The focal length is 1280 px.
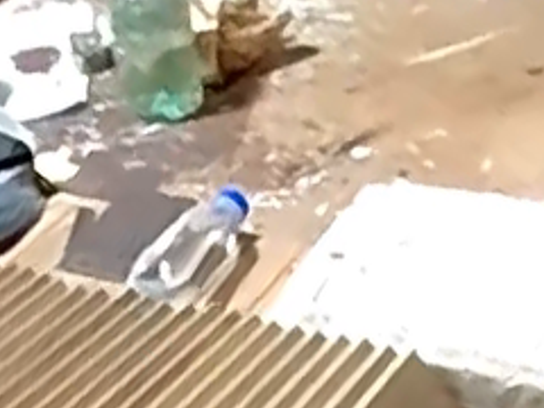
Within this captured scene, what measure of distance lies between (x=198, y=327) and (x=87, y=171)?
480 millimetres

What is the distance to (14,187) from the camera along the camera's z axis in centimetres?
114.4

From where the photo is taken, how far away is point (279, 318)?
85.2 cm

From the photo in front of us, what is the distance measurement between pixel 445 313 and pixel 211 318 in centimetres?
15.6

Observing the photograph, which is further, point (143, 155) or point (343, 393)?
point (143, 155)

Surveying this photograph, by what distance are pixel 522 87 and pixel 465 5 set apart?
0.192 meters

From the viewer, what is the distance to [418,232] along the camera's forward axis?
3.089 feet

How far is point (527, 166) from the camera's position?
47.29 inches

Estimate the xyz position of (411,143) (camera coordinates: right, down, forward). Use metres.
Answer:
(0.135, -0.059, 1.249)

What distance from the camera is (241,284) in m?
1.037

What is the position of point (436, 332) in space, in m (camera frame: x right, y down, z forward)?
(0.108, 0.084, 0.844)

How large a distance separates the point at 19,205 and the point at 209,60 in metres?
0.327

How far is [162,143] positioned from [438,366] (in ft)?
1.933

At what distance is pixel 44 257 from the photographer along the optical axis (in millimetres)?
1110

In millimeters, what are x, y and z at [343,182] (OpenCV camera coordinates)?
(66, -20, 1195)

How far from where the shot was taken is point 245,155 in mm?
1273

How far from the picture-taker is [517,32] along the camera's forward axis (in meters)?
1.349

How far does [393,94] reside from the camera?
132.9cm

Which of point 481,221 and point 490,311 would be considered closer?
point 490,311

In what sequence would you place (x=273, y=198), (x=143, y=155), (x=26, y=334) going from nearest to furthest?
(x=26, y=334)
(x=273, y=198)
(x=143, y=155)

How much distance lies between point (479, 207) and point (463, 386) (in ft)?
0.634

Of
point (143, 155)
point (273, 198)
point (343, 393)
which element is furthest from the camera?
point (143, 155)

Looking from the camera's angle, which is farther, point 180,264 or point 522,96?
point 522,96
